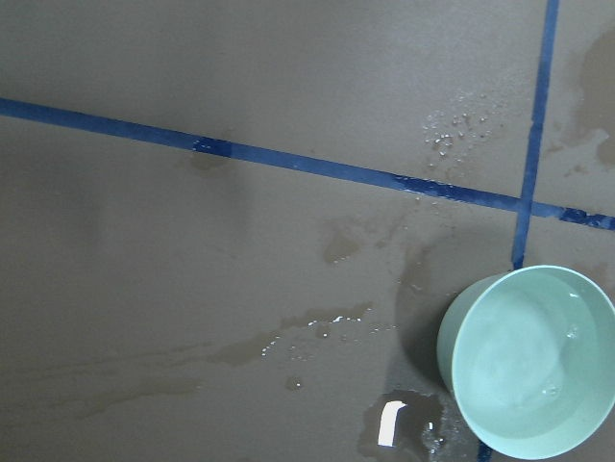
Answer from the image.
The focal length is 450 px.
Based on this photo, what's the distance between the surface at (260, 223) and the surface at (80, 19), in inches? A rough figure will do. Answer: 6 in.
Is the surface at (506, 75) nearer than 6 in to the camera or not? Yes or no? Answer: No.
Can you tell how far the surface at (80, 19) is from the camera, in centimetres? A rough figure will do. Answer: 27 cm.
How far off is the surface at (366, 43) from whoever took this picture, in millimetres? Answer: 300 mm.
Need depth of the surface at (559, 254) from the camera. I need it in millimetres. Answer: 325 mm.
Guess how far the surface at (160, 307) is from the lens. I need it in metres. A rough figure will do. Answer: 0.28 m.
